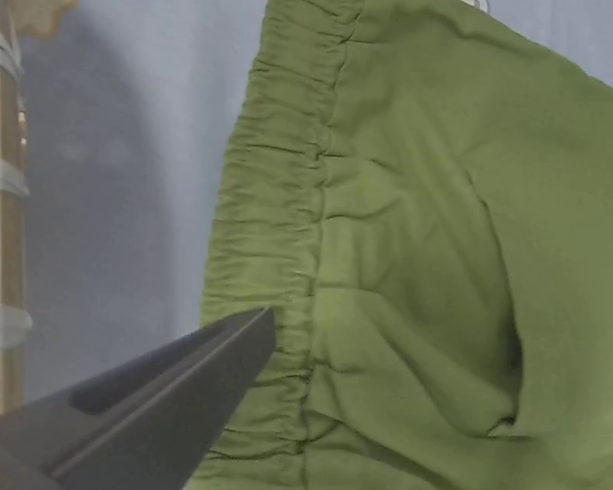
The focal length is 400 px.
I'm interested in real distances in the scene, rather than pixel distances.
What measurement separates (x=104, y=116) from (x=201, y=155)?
4.2 cm

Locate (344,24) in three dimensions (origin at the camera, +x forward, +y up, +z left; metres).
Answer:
(0.123, 0.075, -0.009)

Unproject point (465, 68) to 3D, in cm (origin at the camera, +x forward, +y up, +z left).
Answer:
(14.7, 7.5, -6.6)

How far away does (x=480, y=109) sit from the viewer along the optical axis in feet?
0.51

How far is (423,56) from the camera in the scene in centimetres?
14.1

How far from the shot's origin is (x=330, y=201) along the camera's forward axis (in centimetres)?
12.9

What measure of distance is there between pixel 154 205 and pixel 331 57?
85mm

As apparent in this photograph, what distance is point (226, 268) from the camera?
11.9 centimetres

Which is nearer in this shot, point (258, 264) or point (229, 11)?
point (258, 264)

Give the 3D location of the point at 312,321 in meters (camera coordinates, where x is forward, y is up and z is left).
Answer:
(0.122, -0.023, -0.001)

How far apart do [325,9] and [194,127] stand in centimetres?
7.2

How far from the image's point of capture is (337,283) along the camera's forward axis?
0.13m

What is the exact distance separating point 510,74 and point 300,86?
0.342 feet

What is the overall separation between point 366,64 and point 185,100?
7.7cm

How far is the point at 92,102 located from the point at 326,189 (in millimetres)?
102

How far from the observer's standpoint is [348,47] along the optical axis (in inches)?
4.98

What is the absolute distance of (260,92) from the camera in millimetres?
121

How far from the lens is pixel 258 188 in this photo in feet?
0.40

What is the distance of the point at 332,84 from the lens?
0.13 metres
